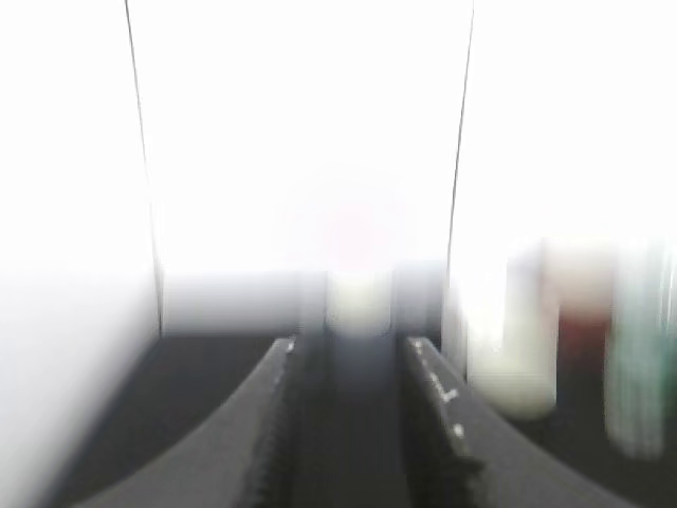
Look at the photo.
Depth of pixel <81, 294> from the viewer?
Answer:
It's 561 millimetres away.
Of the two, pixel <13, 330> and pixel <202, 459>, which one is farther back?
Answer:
Pixel <13, 330> is the farther one.
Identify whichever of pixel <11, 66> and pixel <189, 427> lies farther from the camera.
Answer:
Pixel <189, 427>, I'd say.
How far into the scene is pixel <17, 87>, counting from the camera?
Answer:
Estimated at 448 millimetres.
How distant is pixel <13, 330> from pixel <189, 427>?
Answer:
About 198 millimetres apart.
